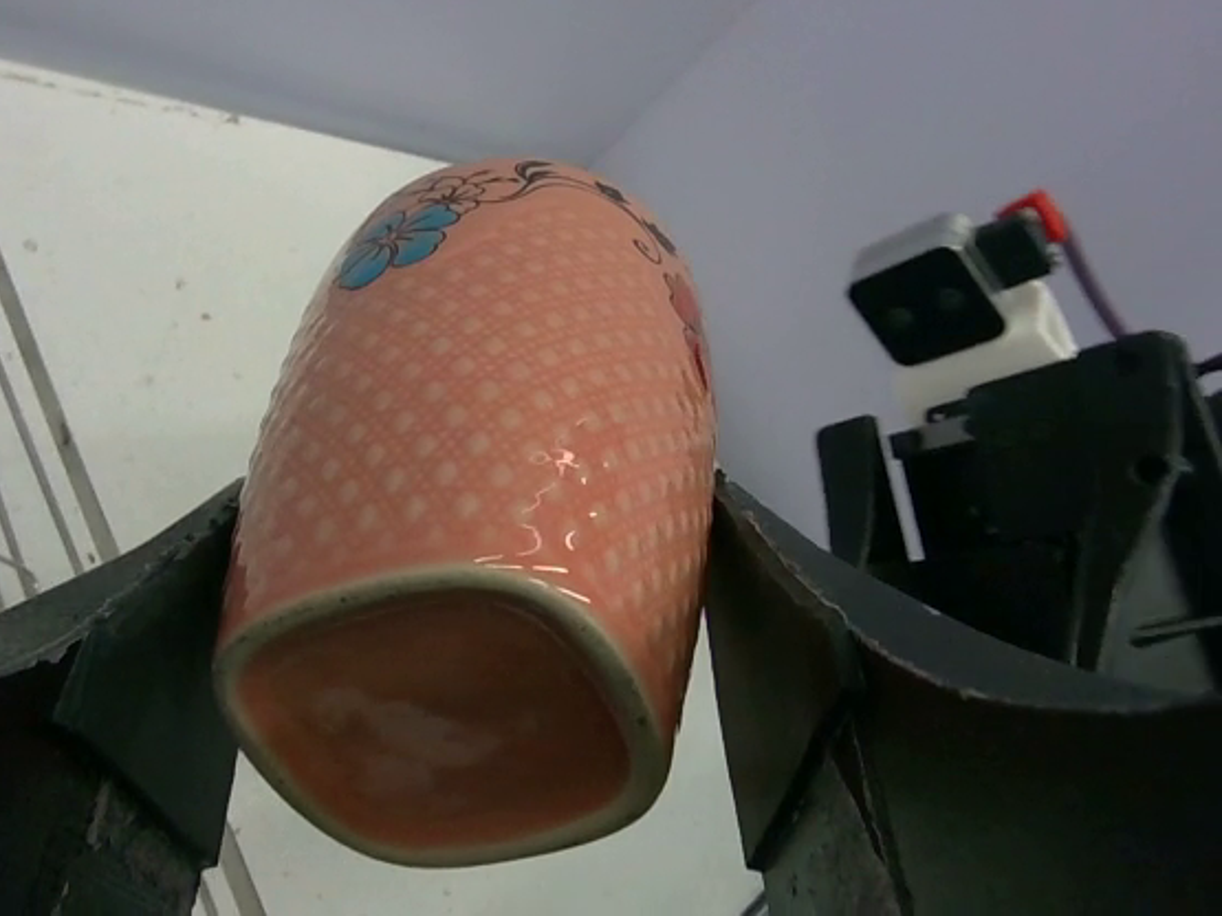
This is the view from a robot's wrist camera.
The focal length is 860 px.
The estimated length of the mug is 10.9 cm.
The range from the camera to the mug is 9.1 cm.
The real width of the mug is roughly 6.1 cm.
